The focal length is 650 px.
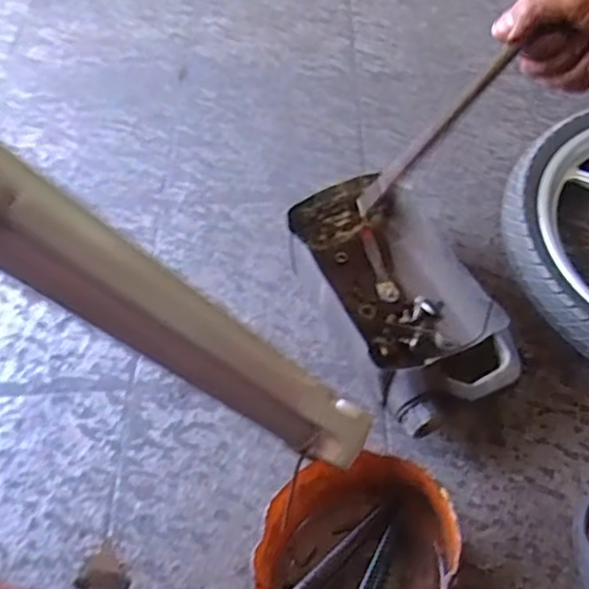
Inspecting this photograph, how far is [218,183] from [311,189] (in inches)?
5.39

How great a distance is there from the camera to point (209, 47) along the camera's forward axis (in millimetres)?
1203

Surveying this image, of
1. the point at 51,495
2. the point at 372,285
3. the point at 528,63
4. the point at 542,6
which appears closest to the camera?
the point at 542,6

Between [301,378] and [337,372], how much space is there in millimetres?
490

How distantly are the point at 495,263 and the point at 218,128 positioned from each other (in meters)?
0.494

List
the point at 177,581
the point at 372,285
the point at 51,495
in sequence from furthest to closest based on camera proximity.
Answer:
the point at 372,285 > the point at 51,495 > the point at 177,581

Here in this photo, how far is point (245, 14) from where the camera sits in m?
1.255

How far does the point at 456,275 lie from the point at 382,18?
0.658 m

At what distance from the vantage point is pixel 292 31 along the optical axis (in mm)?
1220

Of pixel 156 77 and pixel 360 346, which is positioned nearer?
pixel 360 346

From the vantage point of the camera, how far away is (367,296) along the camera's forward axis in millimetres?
853

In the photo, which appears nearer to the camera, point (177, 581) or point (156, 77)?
point (177, 581)

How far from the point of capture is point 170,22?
49.24 inches

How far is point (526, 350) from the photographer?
0.790 metres

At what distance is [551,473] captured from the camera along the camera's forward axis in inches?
27.31

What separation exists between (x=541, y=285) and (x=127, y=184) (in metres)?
0.613

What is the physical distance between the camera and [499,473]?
2.303ft

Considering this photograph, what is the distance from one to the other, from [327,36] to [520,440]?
2.716 ft

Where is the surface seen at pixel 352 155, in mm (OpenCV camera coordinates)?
(96, -219, 1019)

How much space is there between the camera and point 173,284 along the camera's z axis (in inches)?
10.16

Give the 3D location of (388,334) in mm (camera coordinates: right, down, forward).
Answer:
(121, 50, 800)

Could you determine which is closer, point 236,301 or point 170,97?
point 236,301

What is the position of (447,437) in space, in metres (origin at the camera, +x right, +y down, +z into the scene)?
(0.180, 0.166, 0.734)
